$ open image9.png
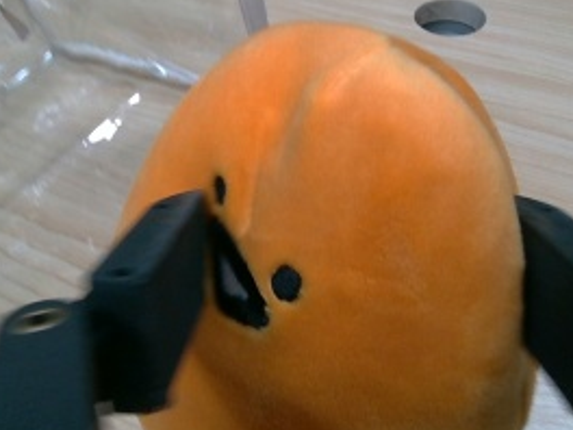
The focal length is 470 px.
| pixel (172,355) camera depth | 75 millimetres |
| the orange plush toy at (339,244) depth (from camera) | 77 millimetres |
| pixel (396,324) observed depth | 76 millimetres |
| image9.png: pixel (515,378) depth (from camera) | 81 millimetres |
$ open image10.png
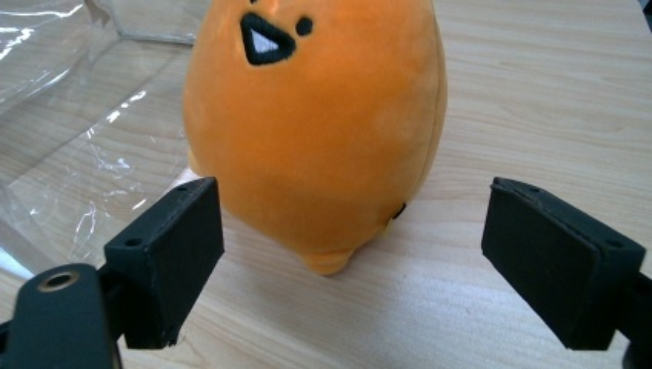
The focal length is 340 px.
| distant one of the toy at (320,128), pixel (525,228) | the toy at (320,128) |
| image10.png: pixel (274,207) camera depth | 132 millimetres |
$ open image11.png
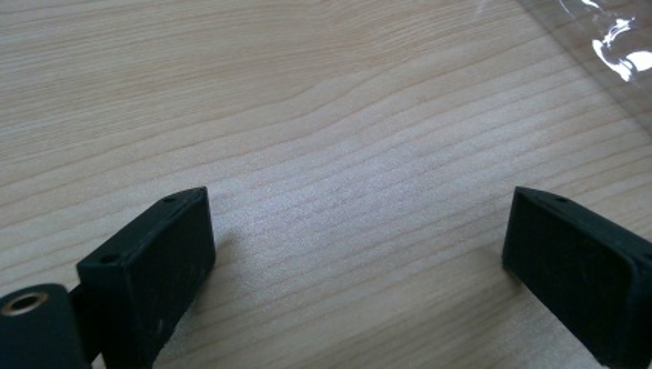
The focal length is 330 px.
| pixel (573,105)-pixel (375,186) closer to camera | pixel (375,186) |
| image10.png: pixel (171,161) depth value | 236 millimetres |
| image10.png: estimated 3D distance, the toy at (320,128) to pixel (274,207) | 39 millimetres |
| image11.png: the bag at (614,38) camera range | 161 millimetres |
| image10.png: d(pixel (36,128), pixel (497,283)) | 352 millimetres |
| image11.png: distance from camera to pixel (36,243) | 109 millimetres |
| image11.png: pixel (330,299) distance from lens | 111 millimetres |
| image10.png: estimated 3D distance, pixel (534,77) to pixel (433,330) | 229 millimetres |
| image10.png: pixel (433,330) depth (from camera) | 155 millimetres |
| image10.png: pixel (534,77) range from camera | 272 millimetres |
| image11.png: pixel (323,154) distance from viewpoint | 133 millimetres |
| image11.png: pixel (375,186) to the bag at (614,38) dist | 144 millimetres |
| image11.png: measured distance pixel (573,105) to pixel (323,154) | 120 millimetres |
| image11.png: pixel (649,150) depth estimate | 147 millimetres |
